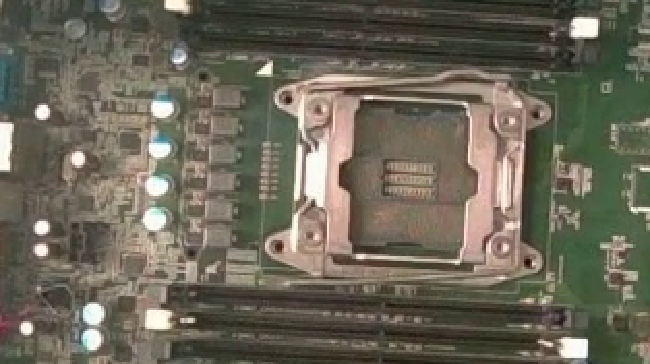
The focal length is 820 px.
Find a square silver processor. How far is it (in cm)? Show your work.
Position in the image: (410, 160)
Endpoints: (407, 77), (407, 276)
Span in pixels = 276 - 77 = 199 px
Real span ≈ 7.5 cm
Depth = focal length · real span / span in pixels = 820 · 7.5 / 199 = 30.9 cm
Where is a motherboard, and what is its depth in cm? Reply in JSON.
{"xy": [334, 205], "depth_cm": 30.1}
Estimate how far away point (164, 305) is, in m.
0.290
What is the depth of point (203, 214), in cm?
30.7
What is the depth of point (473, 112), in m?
0.306
